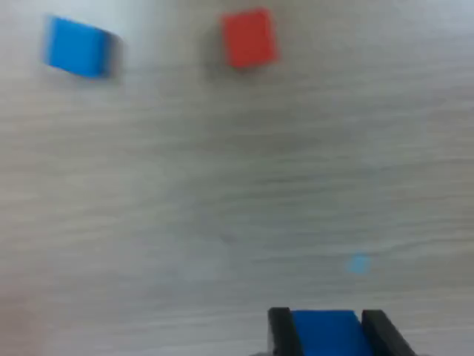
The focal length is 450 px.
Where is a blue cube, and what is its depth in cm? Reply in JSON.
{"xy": [79, 47], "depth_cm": 23.9}
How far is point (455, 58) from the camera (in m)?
0.266
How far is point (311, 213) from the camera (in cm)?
29.1
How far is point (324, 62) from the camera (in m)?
0.266
